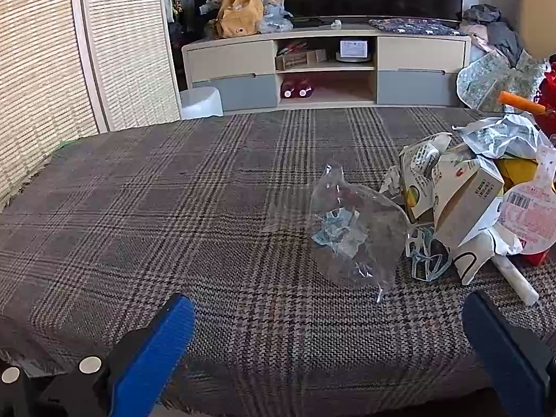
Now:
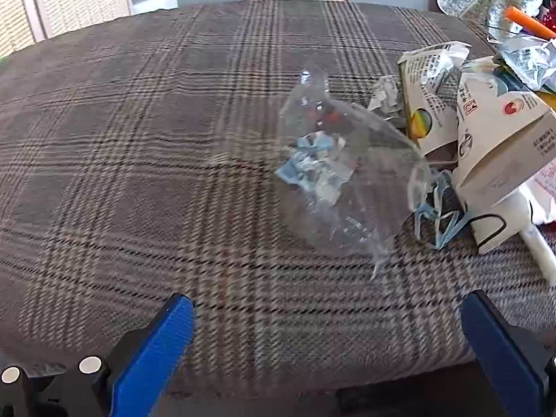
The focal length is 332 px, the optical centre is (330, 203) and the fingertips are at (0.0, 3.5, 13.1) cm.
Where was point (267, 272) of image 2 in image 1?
[304, 300]
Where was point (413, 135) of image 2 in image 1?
[408, 206]
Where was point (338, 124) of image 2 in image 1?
[352, 200]
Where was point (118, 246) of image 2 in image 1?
[194, 284]
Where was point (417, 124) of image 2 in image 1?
[410, 197]
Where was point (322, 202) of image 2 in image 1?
[343, 255]
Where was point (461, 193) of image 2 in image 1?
[441, 240]
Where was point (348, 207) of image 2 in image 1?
[362, 257]
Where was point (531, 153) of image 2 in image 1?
[475, 200]
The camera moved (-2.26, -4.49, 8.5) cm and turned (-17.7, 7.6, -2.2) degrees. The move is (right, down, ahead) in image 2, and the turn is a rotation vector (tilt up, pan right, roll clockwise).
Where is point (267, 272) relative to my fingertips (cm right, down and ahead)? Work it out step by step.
Match in image 1: (304, 300)
Lens distortion: small
With the camera's turn undone = (304, 300) rotated by (17.7, -7.6, 2.2) degrees = (259, 194)
Disparity in y = 194 - 272 = -78 px
Pixels from centre = 194 - 203 = -9 px
Depth = (focal length * move down - pixels from centre * move ahead) / disparity = (332 * (-4.49) - (-9) * 8.5) / (-78) = (-1490.68 - (-76.5)) / (-78) = -1414.18 / (-78) = 18.1 cm
Right of the camera ~ -3.6 cm
Down from the camera ~ 3.9 cm
Offset = (right, down, depth) - fingertips = (-3.6, 3.9, 18.1) - (0.0, 3.5, 13.1) = (-3.6, 0.4, 5.0) cm
If I closed now, would that point be between the fingertips? no
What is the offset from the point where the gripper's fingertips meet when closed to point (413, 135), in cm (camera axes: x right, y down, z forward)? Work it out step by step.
Match in image 1: (408, 206)
Lens distortion: small
With the camera's turn undone = (408, 206) rotated by (17.7, -7.6, 2.2) degrees = (367, 104)
Disparity in x = 367 - 413 = -46 px
Pixels from centre = 367 - 330 = 37 px
Depth = (focal length * move right - pixels from centre * move ahead) / disparity = (332 * (-2.26) - 37 * 8.5) / (-46) = (-750.32 - 314.5) / (-46) = -1064.82 / (-46) = 23.1 cm
Right of the camera ~ 5.9 cm
Down from the camera ~ -4.8 cm
Offset = (right, down, depth) - fingertips = (5.9, -4.8, 23.1) - (0.0, 3.5, 13.1) = (5.9, -8.3, 10.0) cm
If I closed now, would that point be between the fingertips? no
